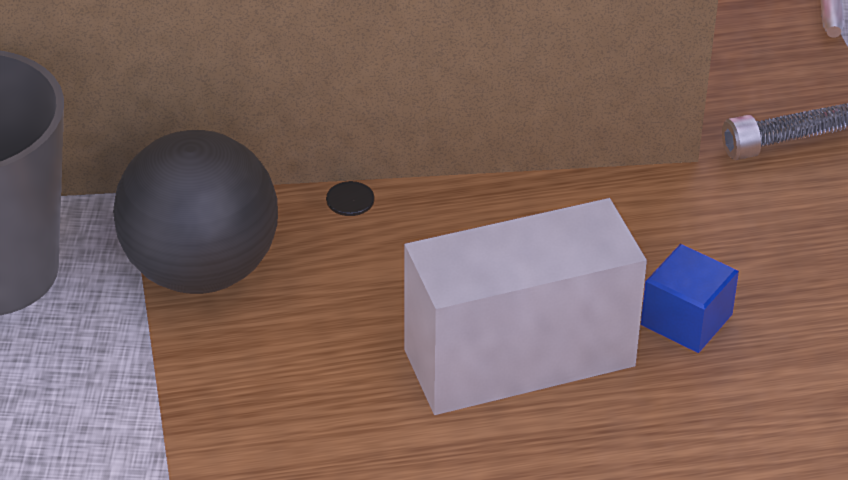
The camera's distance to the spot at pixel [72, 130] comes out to 90 cm.
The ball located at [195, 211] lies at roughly 84 cm from the camera.
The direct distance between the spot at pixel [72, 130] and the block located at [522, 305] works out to 22 cm.
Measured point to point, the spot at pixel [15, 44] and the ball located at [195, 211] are 11 cm apart.
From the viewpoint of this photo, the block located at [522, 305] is 81 cm away.
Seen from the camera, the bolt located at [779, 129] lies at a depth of 94 cm.
